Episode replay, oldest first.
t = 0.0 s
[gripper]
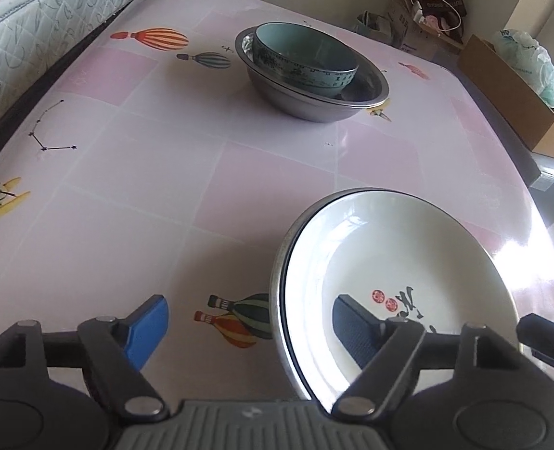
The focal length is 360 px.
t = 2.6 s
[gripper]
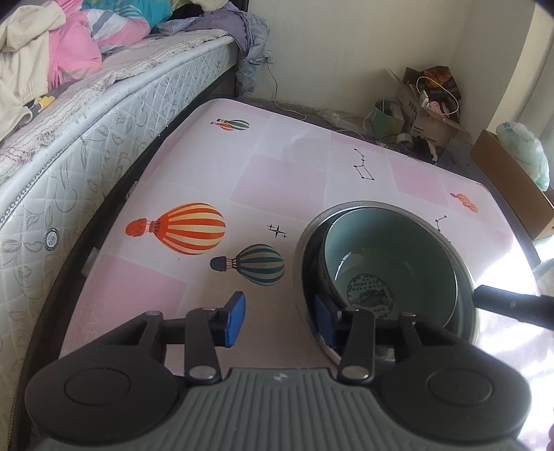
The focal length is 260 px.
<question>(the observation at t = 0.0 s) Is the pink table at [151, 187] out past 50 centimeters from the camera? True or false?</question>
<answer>False.</answer>
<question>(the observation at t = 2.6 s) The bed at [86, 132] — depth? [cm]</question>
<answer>Estimated at 38.0 centimeters.</answer>
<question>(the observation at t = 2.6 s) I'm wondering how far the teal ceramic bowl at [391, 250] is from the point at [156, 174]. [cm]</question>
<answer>approx 26.3 centimeters</answer>
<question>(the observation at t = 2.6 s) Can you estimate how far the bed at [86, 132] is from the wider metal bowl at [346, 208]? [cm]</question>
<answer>Around 51.2 centimeters.</answer>
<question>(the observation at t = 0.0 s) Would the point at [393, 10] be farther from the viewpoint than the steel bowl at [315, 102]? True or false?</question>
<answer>True.</answer>
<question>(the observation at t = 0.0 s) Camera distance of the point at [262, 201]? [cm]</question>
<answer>Roughly 27.2 centimeters from the viewpoint.</answer>
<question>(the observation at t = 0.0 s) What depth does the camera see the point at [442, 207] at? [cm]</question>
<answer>33.4 centimeters.</answer>
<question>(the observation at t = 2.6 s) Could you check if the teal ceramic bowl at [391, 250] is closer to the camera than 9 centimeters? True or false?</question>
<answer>False.</answer>
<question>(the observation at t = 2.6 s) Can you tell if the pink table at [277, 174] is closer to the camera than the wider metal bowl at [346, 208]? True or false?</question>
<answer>False.</answer>
